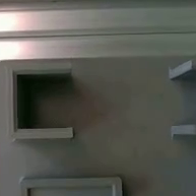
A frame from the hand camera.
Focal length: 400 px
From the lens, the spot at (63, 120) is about 9.6 in away.
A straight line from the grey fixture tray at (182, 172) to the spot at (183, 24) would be 3.6 in long.
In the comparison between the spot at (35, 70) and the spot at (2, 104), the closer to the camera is the spot at (35, 70).
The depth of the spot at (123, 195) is 9.6 in.
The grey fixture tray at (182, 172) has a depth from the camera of 9.7 in.
